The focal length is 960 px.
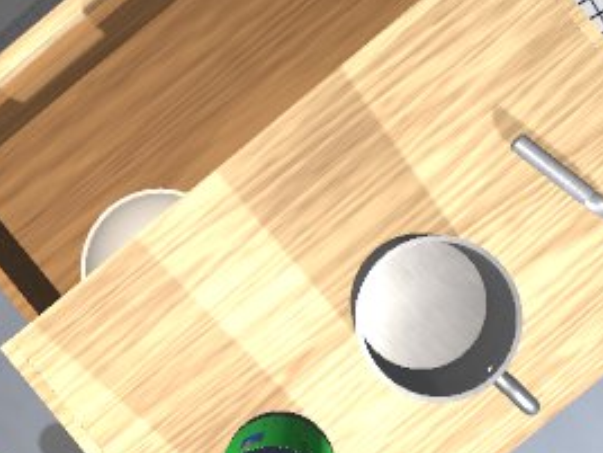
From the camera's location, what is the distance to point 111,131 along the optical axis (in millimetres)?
676

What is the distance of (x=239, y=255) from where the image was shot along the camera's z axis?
1.884ft

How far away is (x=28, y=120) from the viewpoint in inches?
26.45

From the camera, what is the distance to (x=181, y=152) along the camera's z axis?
675 millimetres

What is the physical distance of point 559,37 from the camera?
0.569 metres

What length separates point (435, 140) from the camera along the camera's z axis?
0.571 meters

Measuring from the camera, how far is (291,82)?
672 mm

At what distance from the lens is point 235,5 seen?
0.673 metres

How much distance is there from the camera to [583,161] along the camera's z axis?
0.569m
